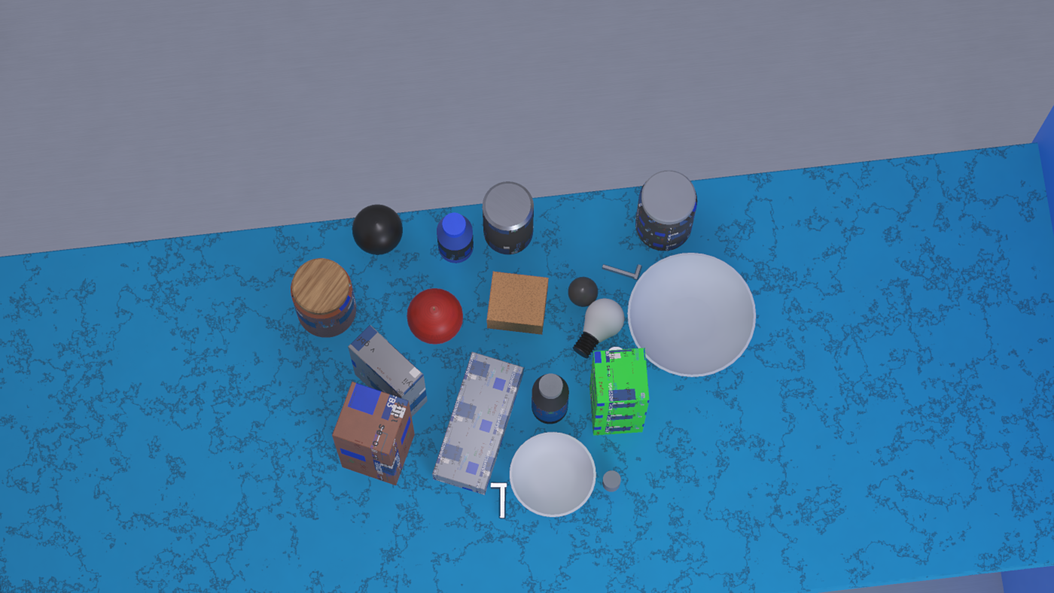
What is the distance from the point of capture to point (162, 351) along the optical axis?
3.541 metres

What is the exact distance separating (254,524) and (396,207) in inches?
38.44

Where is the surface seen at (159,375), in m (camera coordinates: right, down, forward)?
(-0.481, 0.103, 3.533)

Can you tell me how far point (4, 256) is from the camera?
3.574 metres

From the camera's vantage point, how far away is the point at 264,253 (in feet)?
11.732

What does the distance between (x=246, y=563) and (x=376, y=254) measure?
0.436m

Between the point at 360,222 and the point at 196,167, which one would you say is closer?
the point at 360,222

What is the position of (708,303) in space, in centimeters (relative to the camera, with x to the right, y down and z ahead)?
(23.9, 0.9, 355.6)

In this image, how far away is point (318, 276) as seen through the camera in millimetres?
3438

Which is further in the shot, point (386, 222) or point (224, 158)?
point (224, 158)

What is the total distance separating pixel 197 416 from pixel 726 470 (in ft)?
2.266

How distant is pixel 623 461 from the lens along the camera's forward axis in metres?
3.505

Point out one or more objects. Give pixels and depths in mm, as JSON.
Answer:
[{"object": "jar", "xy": [323, 297], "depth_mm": 3431}]

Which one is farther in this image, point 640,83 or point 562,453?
point 640,83

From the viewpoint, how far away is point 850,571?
3469mm

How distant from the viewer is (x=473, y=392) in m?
3.490

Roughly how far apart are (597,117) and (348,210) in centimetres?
43.2

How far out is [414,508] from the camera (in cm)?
348.8
